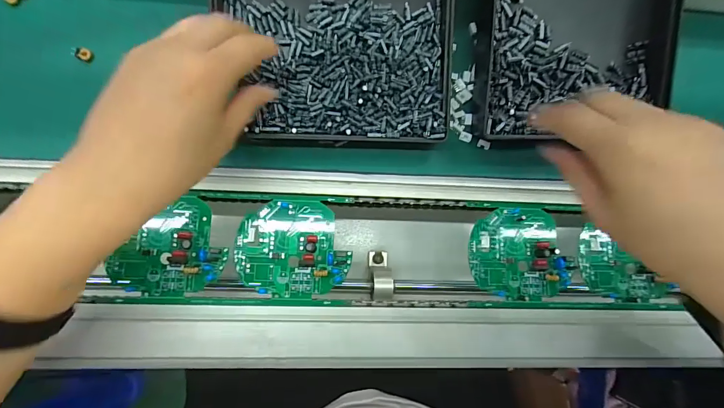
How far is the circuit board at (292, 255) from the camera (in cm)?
32.3
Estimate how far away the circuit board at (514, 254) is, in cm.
34.2
